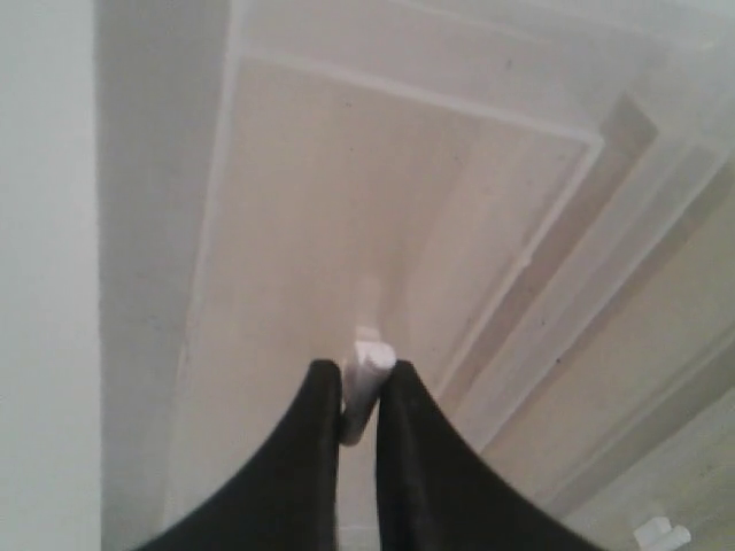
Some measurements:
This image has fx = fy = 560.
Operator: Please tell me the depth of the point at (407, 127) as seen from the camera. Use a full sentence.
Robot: The estimated depth of the point at (407, 127) from the camera is 5.5 inches.
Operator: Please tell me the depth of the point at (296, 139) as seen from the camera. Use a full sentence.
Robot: The estimated depth of the point at (296, 139) from the camera is 5.4 inches.
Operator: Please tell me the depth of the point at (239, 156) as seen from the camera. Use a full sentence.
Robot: The estimated depth of the point at (239, 156) from the camera is 5.4 inches.
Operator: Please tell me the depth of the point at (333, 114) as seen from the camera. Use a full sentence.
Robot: The estimated depth of the point at (333, 114) from the camera is 5.3 inches.
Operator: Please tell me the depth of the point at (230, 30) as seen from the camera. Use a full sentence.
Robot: The estimated depth of the point at (230, 30) from the camera is 4.6 inches.
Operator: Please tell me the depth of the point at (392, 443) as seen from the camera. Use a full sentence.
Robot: The estimated depth of the point at (392, 443) from the camera is 3.3 inches.
